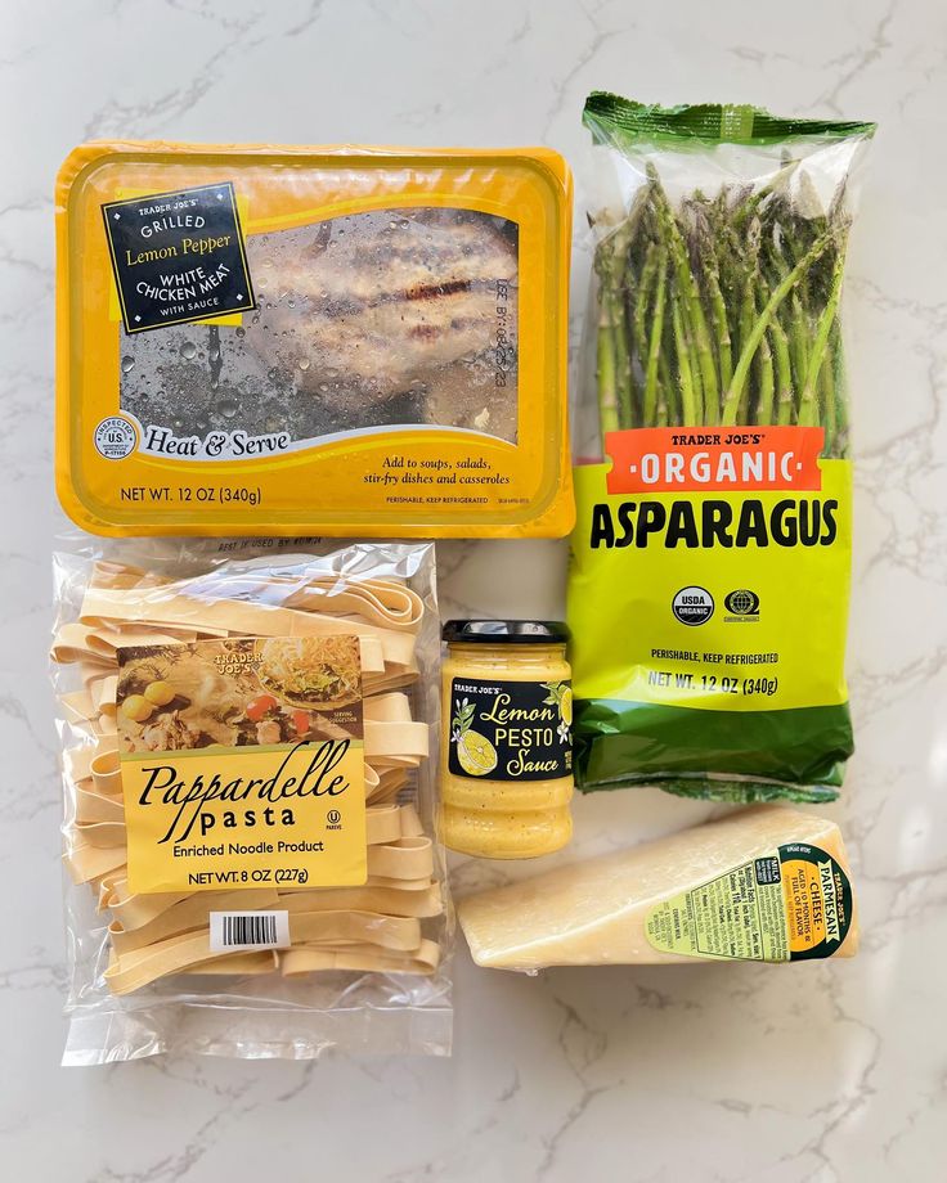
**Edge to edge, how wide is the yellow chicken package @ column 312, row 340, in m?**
0.223 m

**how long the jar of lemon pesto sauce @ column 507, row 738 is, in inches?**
4.0 in

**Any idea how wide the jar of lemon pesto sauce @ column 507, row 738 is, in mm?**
55 mm

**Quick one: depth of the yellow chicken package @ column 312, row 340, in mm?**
553 mm

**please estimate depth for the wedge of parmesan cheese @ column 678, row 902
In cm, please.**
53.1 cm

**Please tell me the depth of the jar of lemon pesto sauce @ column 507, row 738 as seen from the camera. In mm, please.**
527 mm

